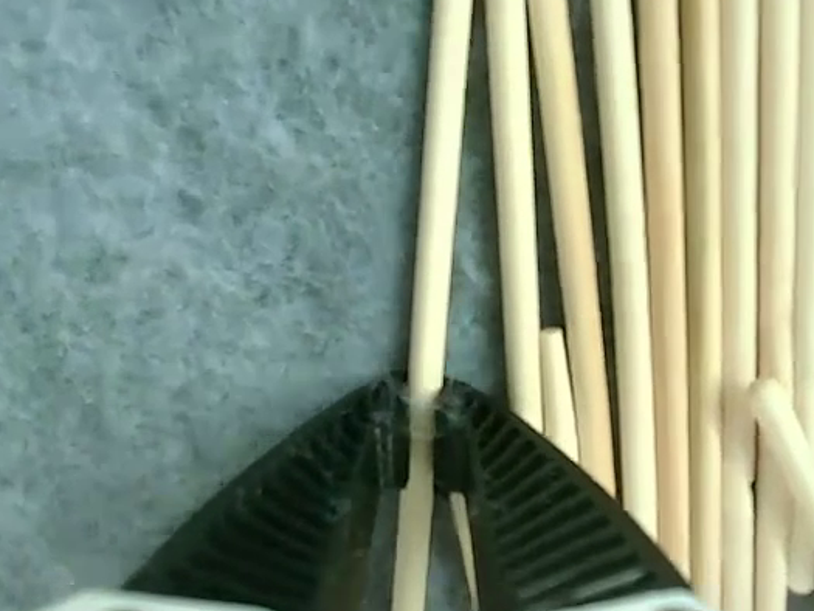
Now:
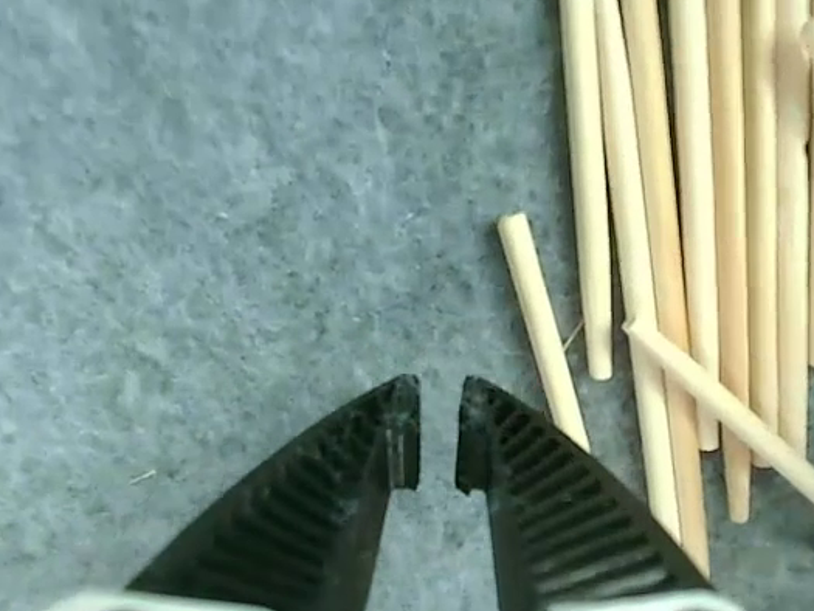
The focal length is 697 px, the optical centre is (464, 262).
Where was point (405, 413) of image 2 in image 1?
on the gripper
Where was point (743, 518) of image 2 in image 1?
out of view
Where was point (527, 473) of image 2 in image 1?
on the gripper
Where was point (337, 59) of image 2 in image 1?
[267, 372]
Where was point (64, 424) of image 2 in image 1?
out of view
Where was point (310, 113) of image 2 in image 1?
[236, 423]
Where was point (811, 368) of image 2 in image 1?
out of view
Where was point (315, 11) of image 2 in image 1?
[247, 327]
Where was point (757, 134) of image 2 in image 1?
[695, 466]
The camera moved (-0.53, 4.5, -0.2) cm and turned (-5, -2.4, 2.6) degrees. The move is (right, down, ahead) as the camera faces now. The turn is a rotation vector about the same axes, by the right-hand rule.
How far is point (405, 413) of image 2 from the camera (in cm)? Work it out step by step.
Match in image 1: it moves with the camera, so can't triangulate
Estimated depth: about 11.6 cm
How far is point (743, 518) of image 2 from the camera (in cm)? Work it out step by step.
Match in image 1: out of view, so can't triangulate
Estimated depth: about 14.7 cm
